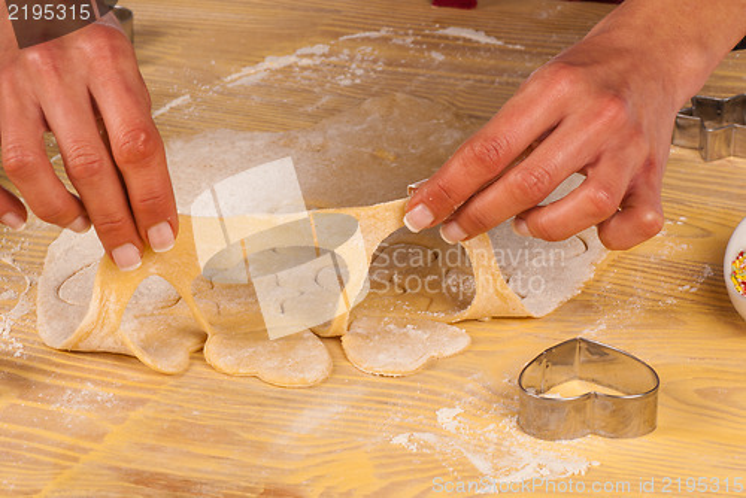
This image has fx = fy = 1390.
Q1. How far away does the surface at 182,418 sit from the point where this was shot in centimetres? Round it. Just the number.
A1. 66

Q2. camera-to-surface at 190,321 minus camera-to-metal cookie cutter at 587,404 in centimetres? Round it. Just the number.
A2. 10

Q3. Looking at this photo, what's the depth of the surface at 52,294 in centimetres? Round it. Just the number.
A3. 75

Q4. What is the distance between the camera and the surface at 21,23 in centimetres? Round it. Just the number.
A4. 68

